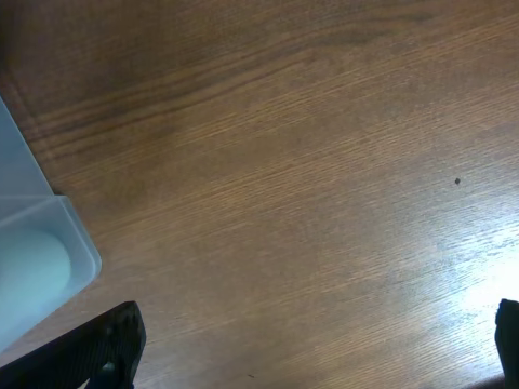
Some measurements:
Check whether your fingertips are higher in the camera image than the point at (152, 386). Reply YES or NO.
YES
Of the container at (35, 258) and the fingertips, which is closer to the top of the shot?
the container at (35, 258)
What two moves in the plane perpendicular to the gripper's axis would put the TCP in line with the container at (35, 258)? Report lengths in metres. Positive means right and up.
[-0.229, -0.097]
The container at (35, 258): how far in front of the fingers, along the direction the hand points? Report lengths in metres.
0.164
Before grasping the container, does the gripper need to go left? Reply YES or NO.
YES
